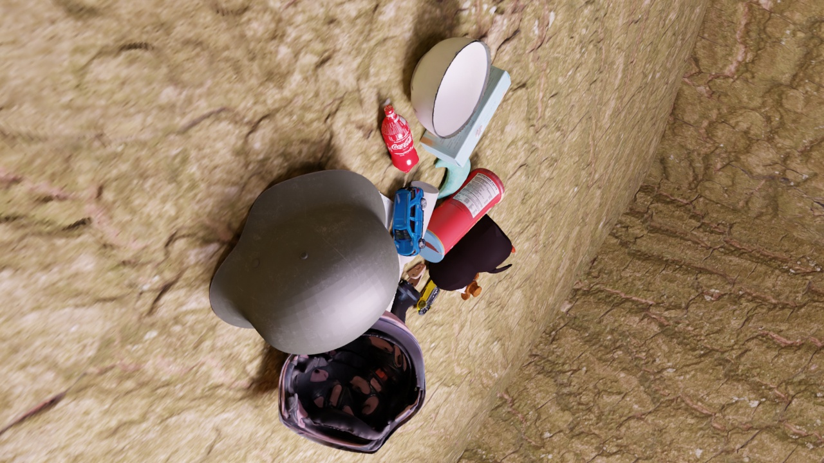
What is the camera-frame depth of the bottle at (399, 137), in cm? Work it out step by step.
Opposite edges: (384, 103), (410, 170)
Actual size across the view ≈ 10.9 cm
Size in the image = √((410 - 384)² + (170 - 103)²) = 72 px
Focal length ≈ 590 px
Depth = focal length × actual size / size in the image = 590 × 10.9 / 72 = 89.3 cm
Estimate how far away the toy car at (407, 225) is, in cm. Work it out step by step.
Opposite edges: (411, 185), (404, 256)
Actual size across the view ≈ 12.0 cm
Size in the image = √((411 - 404)² + (256 - 185)²) = 71 px
Depth = focal length × actual size / size in the image = 590 × 12.0 / 71 = 99.7 cm
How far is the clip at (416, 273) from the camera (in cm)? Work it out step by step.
Opposite edges: (424, 262), (408, 282)
Actual size across the view ≈ 5.5 cm
Size in the image = √((424 - 408)² + (282 - 262)²) = 26 px
Depth = focal length × actual size / size in the image = 590 × 5.5 / 26 = 124.8 cm
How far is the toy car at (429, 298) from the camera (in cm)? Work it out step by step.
Opposite edges: (436, 285), (418, 313)
Actual size across the view ≈ 7.7 cm
Size in the image = √((436 - 418)² + (313 - 285)²) = 33 px
Depth = focal length × actual size / size in the image = 590 × 7.7 / 33 = 137.7 cm
